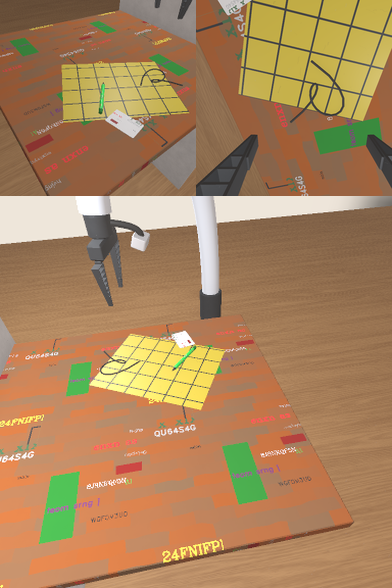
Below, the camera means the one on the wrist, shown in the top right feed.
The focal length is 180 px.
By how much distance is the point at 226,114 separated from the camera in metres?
1.48

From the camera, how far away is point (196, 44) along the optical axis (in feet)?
4.25

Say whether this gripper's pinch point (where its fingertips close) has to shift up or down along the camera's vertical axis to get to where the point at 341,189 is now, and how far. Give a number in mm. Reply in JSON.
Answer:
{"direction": "down", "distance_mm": 200}

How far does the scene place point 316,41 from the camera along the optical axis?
32.6 cm

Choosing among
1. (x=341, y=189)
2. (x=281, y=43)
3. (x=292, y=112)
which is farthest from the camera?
(x=341, y=189)

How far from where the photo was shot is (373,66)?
1.094 feet

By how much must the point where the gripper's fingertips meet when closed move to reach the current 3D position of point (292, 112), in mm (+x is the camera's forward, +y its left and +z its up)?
(241, 18, 2)

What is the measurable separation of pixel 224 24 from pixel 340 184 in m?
0.44

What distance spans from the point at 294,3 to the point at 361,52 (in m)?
0.15

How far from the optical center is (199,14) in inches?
12.89

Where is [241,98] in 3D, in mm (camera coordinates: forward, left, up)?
(380, 109, 0)

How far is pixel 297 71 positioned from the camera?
0.35m

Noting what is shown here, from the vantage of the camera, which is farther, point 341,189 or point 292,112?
point 341,189

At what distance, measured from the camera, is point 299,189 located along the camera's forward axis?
0.46m

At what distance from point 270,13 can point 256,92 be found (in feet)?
0.49

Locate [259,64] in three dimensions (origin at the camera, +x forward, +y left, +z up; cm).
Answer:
(35.1, 6.6, 6.4)

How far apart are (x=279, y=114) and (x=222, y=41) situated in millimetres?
177

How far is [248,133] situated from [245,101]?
7.7 centimetres

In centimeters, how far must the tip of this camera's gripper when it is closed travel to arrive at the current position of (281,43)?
23.6

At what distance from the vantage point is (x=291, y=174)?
17.51 inches

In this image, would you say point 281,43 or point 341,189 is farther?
point 341,189

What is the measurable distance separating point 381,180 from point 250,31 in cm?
44.8

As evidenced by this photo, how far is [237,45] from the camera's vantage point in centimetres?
34.1

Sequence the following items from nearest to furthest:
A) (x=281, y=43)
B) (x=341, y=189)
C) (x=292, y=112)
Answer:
(x=281, y=43), (x=292, y=112), (x=341, y=189)

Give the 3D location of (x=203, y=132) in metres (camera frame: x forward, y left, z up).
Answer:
(1.563, 0.758, -0.293)
